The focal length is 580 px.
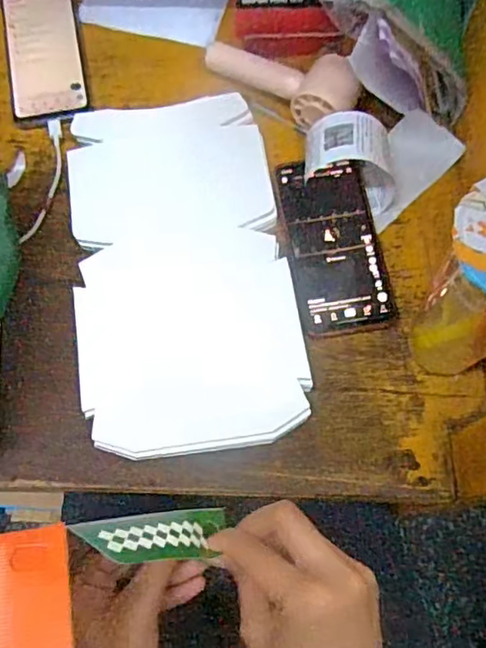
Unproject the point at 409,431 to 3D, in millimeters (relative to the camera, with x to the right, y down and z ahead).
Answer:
(133, 86, 468)

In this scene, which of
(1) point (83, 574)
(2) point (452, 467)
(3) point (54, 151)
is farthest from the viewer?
(3) point (54, 151)

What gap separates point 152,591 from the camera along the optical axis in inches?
12.18

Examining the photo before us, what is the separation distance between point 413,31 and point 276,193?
0.527ft

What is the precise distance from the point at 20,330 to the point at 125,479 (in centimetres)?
15.6

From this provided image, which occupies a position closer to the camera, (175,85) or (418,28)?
(418,28)

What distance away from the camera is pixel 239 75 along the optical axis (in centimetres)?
57.7

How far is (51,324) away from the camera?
50.4 centimetres

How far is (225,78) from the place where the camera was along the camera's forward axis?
581mm

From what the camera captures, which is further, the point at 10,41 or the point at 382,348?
the point at 10,41

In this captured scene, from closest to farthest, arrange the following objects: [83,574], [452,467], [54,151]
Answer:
[83,574] < [452,467] < [54,151]

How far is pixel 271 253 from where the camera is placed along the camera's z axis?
512mm

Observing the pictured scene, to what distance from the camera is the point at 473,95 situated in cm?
54.1

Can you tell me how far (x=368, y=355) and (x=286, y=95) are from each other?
0.846 ft

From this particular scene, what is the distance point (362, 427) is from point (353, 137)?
24.2 centimetres

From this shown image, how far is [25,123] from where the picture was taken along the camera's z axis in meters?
0.561

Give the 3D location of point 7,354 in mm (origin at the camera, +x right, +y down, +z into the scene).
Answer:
(-195, 26, 472)

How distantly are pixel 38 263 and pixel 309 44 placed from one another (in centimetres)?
33.9

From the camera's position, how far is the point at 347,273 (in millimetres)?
505

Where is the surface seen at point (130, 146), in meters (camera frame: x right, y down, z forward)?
(-0.106, -0.166, 0.550)

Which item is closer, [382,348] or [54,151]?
[382,348]

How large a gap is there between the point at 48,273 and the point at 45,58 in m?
0.228

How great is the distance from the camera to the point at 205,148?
21.76 inches
